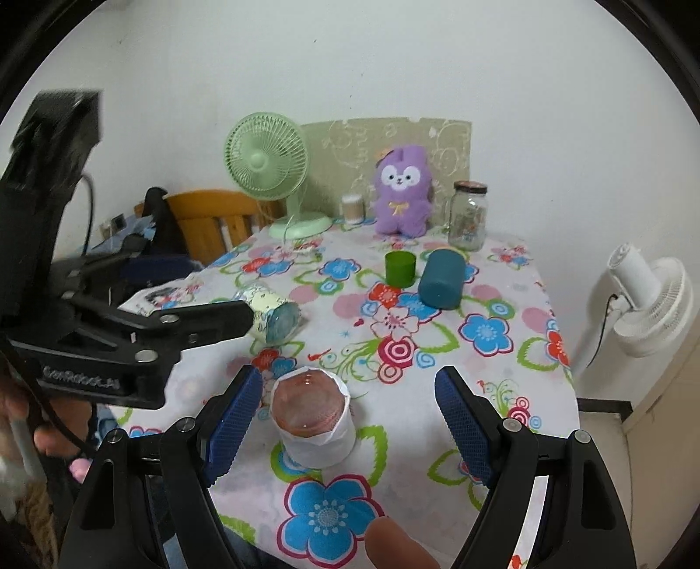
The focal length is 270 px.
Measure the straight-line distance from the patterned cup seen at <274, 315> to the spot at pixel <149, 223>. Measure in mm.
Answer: Roughly 1056 mm.
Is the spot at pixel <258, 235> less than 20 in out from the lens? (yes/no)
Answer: no
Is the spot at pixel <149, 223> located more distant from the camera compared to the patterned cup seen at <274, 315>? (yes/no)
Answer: yes
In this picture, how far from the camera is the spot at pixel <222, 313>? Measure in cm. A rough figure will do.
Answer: Roughly 11 cm from the viewpoint.
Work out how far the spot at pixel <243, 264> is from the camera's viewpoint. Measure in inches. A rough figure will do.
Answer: 22 in, roughly.
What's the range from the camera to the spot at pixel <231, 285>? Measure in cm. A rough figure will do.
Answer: Its depth is about 49 cm.
